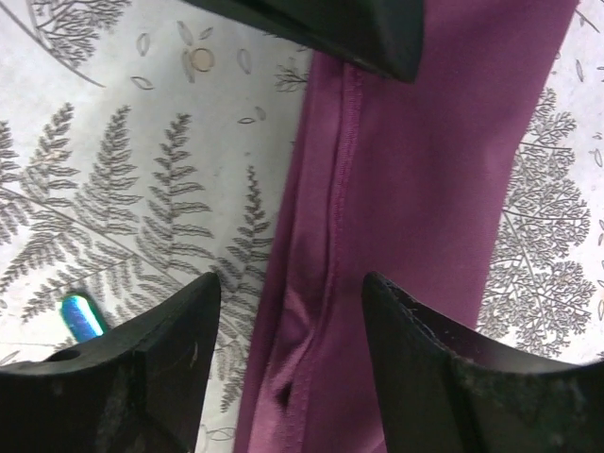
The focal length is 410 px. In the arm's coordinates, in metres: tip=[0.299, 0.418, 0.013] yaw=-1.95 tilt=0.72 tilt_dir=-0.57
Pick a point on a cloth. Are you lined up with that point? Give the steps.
Cloth: at (401, 170)
Spot straight below the gripper: (289, 280)
Offset right in the image ≈ 0.041 m
Offset up in the image ≈ 0.039 m
Image right, in the arm's axes = (cos(yaw), sin(yaw)) = (cos(-1.95), sin(-1.95)) = (-0.370, -0.929)
Image up, in the arm's axes = (-sin(yaw), cos(yaw)) = (0.929, -0.370)
Move = offset right * image right + offset up * image up = 0.041 * (-0.370, -0.929) + 0.039 * (0.929, -0.370) = (0.021, -0.053) m
New position = tip + move = (0.299, 0.418) + (0.021, -0.053) = (0.320, 0.365) m
Distance to move = sqrt(0.021^2 + (-0.053)^2) = 0.057 m
Lined up (within 0.02 m)? 0.057 >= 0.02, so no
